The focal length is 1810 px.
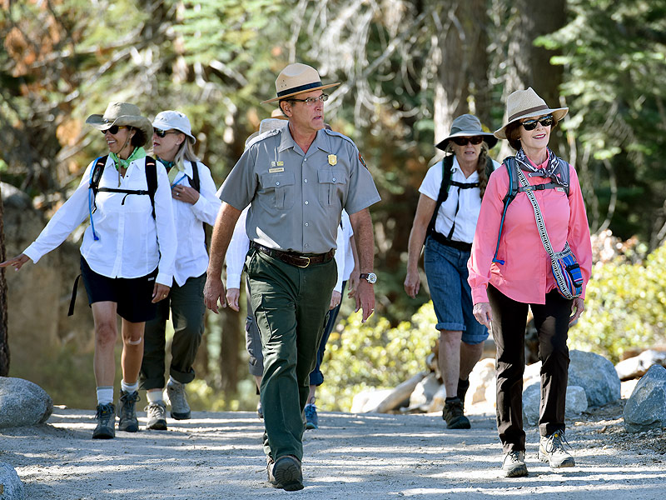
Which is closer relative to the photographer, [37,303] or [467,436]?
[467,436]

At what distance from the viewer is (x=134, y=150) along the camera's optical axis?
12812 mm

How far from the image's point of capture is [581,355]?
49.4ft

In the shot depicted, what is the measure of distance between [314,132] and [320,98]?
215mm

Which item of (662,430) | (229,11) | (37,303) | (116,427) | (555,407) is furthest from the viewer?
(229,11)

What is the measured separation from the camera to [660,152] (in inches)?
1416

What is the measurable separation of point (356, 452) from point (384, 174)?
2664cm

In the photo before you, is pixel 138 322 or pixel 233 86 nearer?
pixel 138 322

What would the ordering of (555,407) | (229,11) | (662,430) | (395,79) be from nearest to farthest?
(555,407) → (662,430) → (229,11) → (395,79)

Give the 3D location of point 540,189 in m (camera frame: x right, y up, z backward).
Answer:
(1.09, 0.32, -9.50)

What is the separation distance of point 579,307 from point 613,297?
38.1 feet

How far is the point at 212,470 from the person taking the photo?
1059 cm

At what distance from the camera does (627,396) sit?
15383mm

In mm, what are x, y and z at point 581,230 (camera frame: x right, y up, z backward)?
(1340, 105, -9766)

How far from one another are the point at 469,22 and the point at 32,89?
12937 mm

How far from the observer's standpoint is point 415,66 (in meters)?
42.7

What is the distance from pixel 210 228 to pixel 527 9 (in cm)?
562

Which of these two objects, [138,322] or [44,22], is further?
[44,22]

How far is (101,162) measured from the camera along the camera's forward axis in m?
12.7

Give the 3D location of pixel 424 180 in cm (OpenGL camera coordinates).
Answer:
(72, 55, -1424)

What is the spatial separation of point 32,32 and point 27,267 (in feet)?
30.4

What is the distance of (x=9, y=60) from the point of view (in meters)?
32.5

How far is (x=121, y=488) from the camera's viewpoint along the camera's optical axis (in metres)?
9.77
